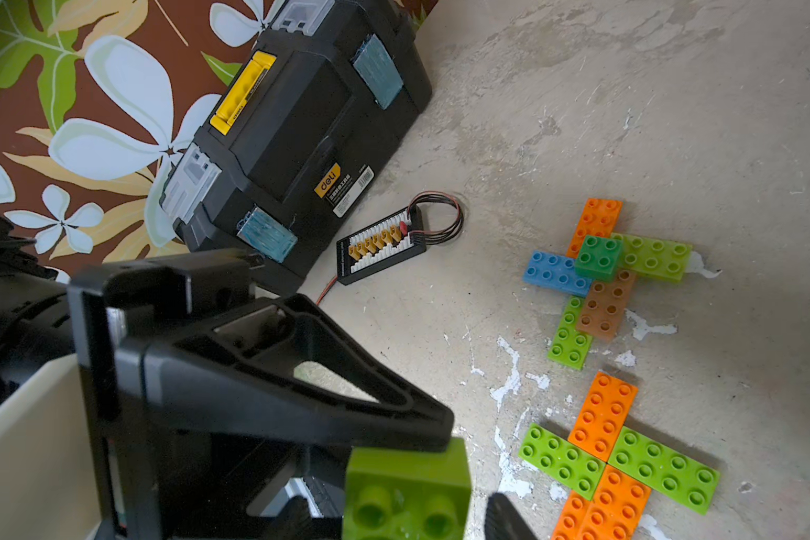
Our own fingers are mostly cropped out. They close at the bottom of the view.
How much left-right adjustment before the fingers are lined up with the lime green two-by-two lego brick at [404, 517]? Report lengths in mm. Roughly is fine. 2 mm right
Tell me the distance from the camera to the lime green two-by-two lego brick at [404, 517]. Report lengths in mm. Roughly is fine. Around 89 mm
